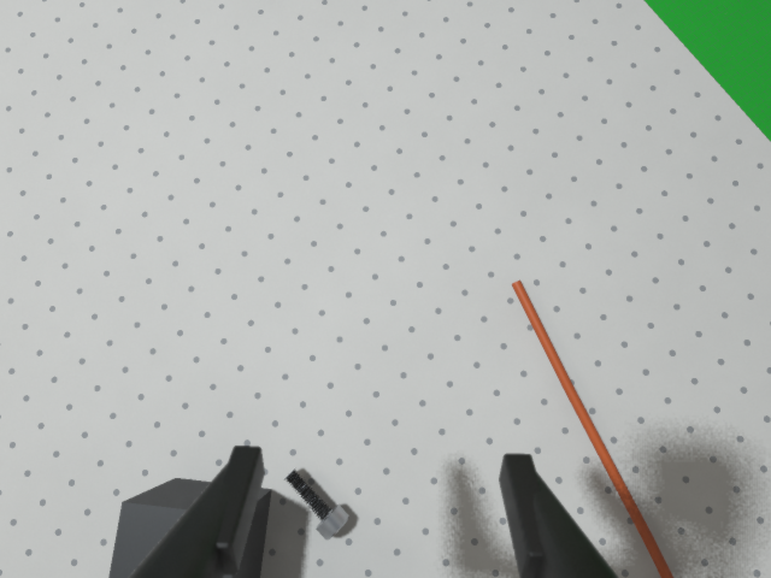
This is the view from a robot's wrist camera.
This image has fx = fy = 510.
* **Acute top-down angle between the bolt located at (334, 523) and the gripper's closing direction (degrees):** 44
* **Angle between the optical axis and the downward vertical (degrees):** 10
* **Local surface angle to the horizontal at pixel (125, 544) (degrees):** 0
